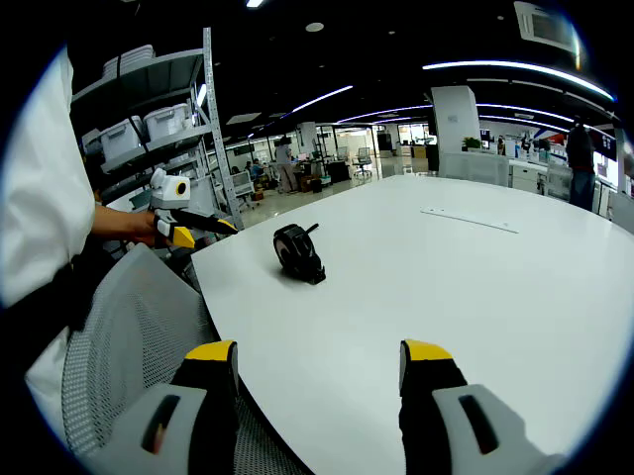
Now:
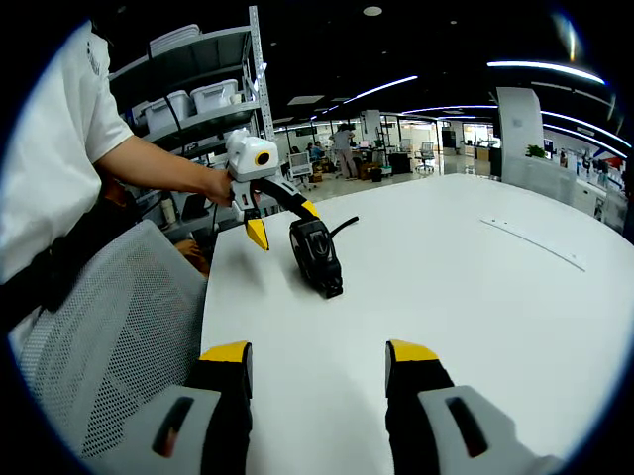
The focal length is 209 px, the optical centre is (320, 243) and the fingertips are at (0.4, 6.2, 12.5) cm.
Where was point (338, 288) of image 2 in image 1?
[323, 275]
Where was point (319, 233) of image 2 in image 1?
[302, 235]
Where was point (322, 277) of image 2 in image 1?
[308, 269]
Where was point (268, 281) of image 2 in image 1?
[260, 282]
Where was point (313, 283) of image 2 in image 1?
[301, 276]
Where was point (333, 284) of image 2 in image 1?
[317, 272]
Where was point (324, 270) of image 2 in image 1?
[309, 263]
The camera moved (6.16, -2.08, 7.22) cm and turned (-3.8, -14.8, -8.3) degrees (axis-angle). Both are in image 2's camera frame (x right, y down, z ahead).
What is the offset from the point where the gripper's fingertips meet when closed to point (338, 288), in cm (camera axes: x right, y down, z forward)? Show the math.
In image 1: (323, 275)
Lens distortion: small
With the camera's turn undone = (323, 275) rotated by (3.8, 14.8, 8.3) degrees = (374, 266)
Parallax in x = 374 - 338 = 36 px
Pixels from centre = 374 - 320 = 54 px
Depth = (focal length * move right - pixels from centre * move ahead) / parallax = (209 * 6.16 - 54 * 7.22) / 36 = (1287.44 - 389.88) / 36 = 897.56 / 36 = 24.9 cm
Right of the camera = (x - centre x) * depth / focal length = (338 - 320) * 24.9 / 209 = 2.1 cm
Down from the camera = (y - centre y) * depth / focal length = (288 - 243) * 24.9 / 209 = 5.4 cm
From the fingertips = (right, down, depth) - fingertips = (2.1, 5.4, 24.9) - (0.4, 6.2, 12.5) = (1.7, -0.8, 12.4) cm
If I closed now, would that point be between the fingertips? no
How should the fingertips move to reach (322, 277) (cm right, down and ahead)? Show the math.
In image 1: (308, 269)
Lens distortion: small
With the camera's turn undone = (308, 269) rotated by (3.8, 14.8, 8.3) degrees = (360, 257)
Parallax in x = 360 - 322 = 38 px
Pixels from centre = 360 - 320 = 40 px
Depth = (focal length * move right - pixels from centre * move ahead) / parallax = (209 * 6.16 - 40 * 7.22) / 38 = (1287.44 - 288.8) / 38 = 998.64 / 38 = 26.3 cm
Right of the camera = (x - centre x) * depth / focal length = (322 - 320) * 26.3 / 209 = 0.3 cm
Down from the camera = (y - centre y) * depth / focal length = (277 - 243) * 26.3 / 209 = 4.3 cm
From the fingertips = (right, down, depth) - fingertips = (0.3, 4.3, 26.3) - (0.4, 6.2, 12.5) = (-0.1, -1.9, 13.8) cm
If I closed now, would that point be between the fingertips? no
